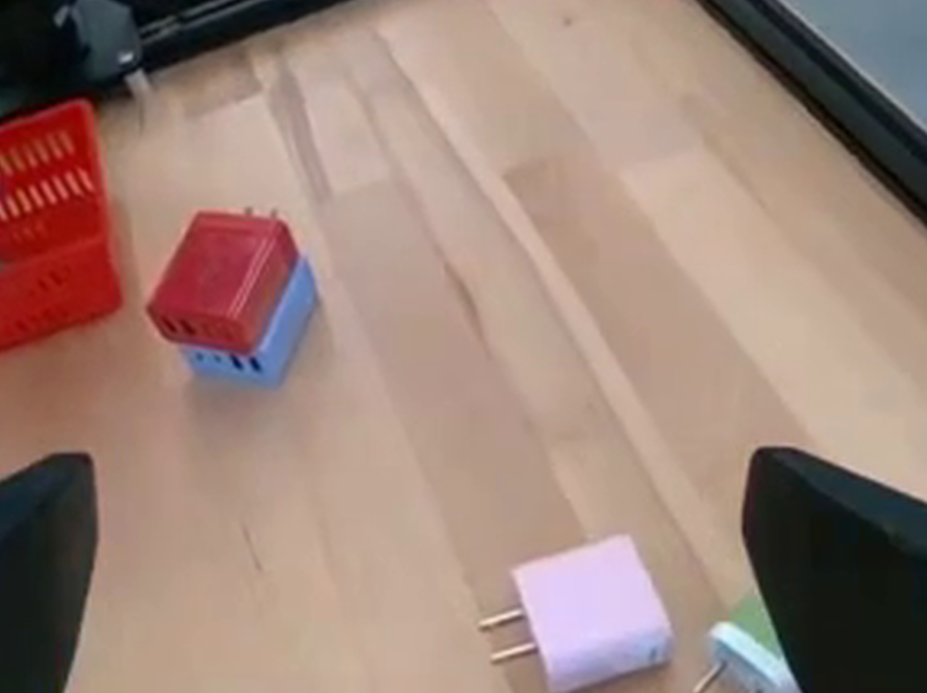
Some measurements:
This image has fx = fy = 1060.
Picture this frame reflected across its horizontal center line. On which side of the pink plug, right or left, does the red block at <234, 257> land? Answer: Left.
If this photo were rotated 180 degrees, which would then sit nearer the bottom edge, the red block at <234, 257> or the pink plug? Answer: The red block.
Where, right or left, would the red block at <234, 257> be in a top-bottom flipped copy of the picture? Answer: Left.
